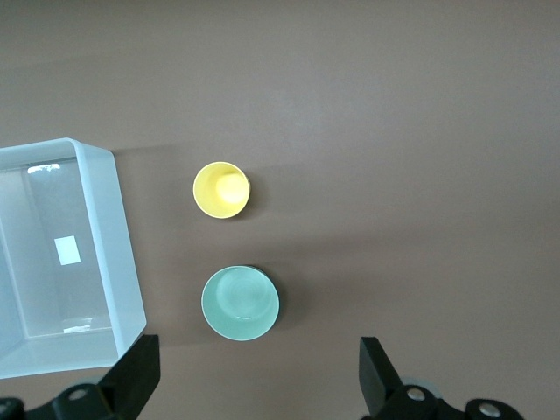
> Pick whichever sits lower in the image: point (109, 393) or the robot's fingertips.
Point (109, 393) is lower in the image.
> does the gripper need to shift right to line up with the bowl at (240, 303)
No.
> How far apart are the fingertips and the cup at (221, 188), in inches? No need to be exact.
The cup at (221, 188) is 16 in away.
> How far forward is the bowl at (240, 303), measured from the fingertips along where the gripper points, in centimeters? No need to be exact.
Approximately 39 cm.
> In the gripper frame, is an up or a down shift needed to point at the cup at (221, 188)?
In the end effector's frame, the vertical direction toward the cup at (221, 188) is up.
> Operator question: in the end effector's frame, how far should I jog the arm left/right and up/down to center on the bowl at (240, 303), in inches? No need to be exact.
Shift 2 in to the left and 5 in down.
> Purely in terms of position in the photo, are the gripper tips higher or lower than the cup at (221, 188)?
In the photo, the gripper tips appear lower than the cup at (221, 188).
